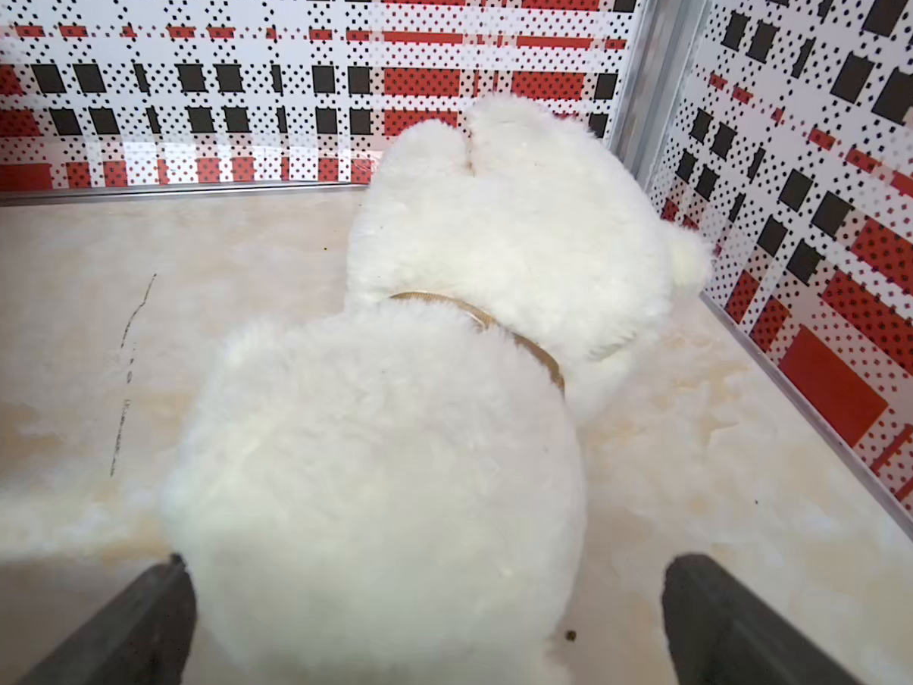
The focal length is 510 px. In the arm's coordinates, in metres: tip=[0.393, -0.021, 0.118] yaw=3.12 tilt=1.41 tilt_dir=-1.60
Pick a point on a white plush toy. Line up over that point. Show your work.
White plush toy: pixel (375, 498)
Where the gripper would land: (422, 658)
Gap right in the picture ≈ -0.012 m
Gap up in the picture ≈ 0.025 m
Picture right, in the arm's axes = (cos(yaw), sin(yaw)) = (cos(3.12), sin(3.12)) = (-1.000, 0.022)
Picture up, in the arm's axes = (-sin(yaw), cos(yaw)) = (-0.022, -1.000)
Move = gap right × picture right + gap up × picture up = -0.012 × (-1.000, 0.022) + 0.025 × (-0.022, -1.000) = (0.011, -0.025) m
Target = tip + move = (0.393, -0.021) + (0.011, -0.025) = (0.404, -0.046) m
Length of the move = √(0.011² + (-0.025)²) = 0.027 m
Lined up to begin with (within 0.02 m)? 0.027 ≥ 0.02, so no
